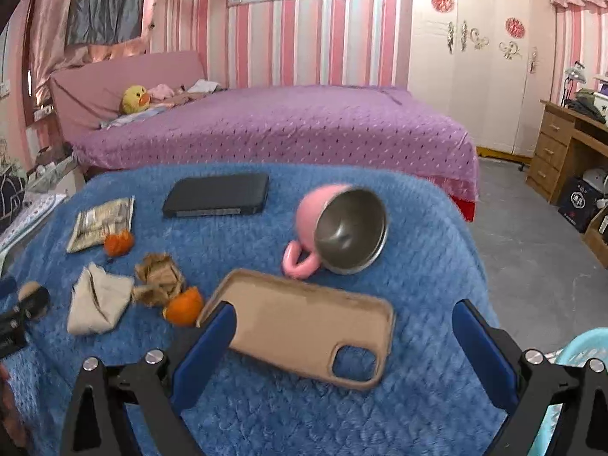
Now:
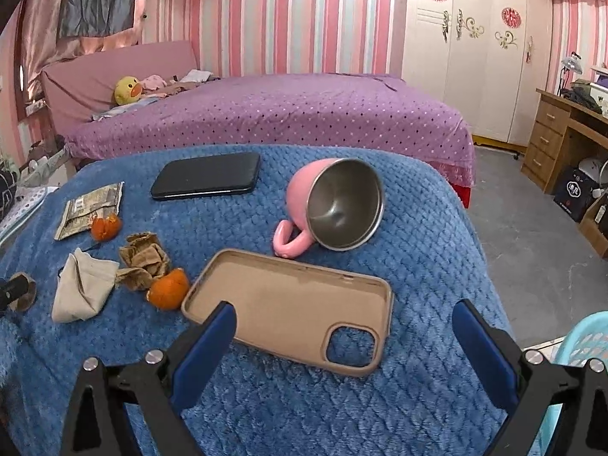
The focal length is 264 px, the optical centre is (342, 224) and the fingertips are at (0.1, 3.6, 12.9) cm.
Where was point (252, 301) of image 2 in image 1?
[263, 319]
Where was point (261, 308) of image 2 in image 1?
[271, 326]
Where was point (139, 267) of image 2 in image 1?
[155, 285]
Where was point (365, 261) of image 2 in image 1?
[369, 282]
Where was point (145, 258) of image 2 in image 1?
[161, 277]
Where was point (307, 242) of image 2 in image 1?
[315, 264]
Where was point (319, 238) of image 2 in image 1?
[326, 260]
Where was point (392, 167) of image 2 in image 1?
[396, 188]
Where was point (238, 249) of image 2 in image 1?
[249, 269]
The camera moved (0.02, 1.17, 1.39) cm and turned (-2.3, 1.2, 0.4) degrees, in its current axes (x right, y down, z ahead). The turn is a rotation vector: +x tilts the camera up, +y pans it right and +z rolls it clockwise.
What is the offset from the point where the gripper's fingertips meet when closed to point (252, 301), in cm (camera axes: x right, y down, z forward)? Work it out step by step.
Match in image 1: (263, 319)
Lens distortion: small
Corrected for the turn = (263, 319) rotated by (2.3, -1.2, -0.4) degrees = (259, 308)
Disparity in x = 259 - 252 = 7 px, too small to triangulate
Depth ~ 17.9 cm
Right of the camera ~ -6.6 cm
Down from the camera ~ 5.7 cm
Offset = (right, down, depth) - fingertips = (-6.6, 5.7, 17.9) - (0.1, 3.6, 12.9) = (-6.7, 2.1, 5.0) cm
Between the fingers? no
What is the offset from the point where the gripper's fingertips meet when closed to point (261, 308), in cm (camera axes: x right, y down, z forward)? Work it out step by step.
Match in image 1: (271, 326)
Lens distortion: small
Corrected for the turn = (271, 326) rotated by (2.3, -1.2, -0.4) degrees = (267, 315)
Disparity in y = 315 - 308 = 7 px, too small to triangulate
Depth ~ 17.5 cm
Right of the camera ~ -5.8 cm
Down from the camera ~ 6.0 cm
Offset = (right, down, depth) - fingertips = (-5.8, 6.0, 17.5) - (0.1, 3.6, 12.9) = (-5.9, 2.4, 4.6) cm
Between the fingers? no
